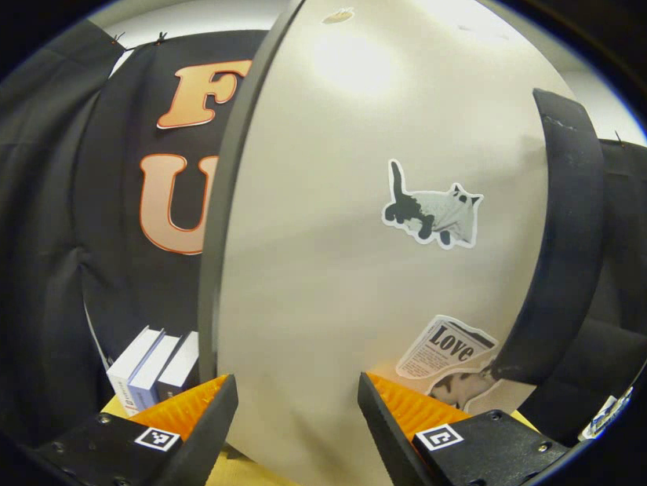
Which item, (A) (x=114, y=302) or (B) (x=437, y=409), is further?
(A) (x=114, y=302)

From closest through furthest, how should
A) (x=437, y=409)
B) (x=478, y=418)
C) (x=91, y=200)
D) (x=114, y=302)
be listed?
1. (x=478, y=418)
2. (x=437, y=409)
3. (x=91, y=200)
4. (x=114, y=302)

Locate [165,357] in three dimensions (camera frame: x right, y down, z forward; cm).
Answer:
(-24.0, 19.8, 29.1)

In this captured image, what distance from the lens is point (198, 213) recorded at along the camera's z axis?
62.2 cm

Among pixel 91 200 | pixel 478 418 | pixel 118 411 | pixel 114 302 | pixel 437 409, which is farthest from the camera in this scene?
pixel 114 302

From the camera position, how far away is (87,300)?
1.717 feet

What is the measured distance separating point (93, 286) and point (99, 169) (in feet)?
1.432

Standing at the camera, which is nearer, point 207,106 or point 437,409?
point 437,409

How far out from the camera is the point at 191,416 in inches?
2.90

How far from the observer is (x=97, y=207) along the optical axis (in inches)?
21.23

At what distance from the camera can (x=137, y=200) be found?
59.2 cm

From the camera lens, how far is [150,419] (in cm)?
6.1

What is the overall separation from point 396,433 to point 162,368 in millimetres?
348

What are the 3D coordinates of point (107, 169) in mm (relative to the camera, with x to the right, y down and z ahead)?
(-671, -286, 544)

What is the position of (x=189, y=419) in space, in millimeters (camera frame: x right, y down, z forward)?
(-56, 86, 70)

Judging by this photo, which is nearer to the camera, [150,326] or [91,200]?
[91,200]

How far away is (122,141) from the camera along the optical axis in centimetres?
55.8

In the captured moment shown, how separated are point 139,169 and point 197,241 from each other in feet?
1.076

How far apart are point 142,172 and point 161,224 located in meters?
0.202

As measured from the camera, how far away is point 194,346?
0.332 meters

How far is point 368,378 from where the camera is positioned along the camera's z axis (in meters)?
0.133

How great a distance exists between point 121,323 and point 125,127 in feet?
2.517

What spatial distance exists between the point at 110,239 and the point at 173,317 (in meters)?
0.360
